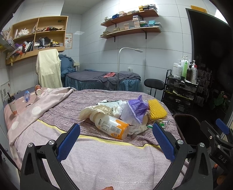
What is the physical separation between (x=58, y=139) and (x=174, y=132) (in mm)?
334

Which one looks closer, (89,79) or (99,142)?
(99,142)

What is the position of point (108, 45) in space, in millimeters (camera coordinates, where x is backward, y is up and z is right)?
(-1694, 1146, -177)

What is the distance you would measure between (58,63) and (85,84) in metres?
0.699

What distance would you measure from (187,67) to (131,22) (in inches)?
47.75

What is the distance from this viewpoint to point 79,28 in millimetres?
2232

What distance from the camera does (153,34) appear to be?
1048 millimetres

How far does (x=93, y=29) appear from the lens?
1860mm

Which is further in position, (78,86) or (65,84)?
(65,84)

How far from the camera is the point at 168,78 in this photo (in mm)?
733

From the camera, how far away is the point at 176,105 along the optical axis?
75.4 centimetres

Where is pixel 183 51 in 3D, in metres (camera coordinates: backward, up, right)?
(-0.844, 0.635, 0.918)

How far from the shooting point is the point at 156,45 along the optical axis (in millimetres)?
1083

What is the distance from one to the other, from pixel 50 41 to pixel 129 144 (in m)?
2.136

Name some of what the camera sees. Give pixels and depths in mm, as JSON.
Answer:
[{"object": "bed", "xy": [102, 158], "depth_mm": 184}]

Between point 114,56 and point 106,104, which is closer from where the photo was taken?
point 106,104

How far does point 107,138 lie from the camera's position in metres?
0.245

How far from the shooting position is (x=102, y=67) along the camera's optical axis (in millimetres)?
2012
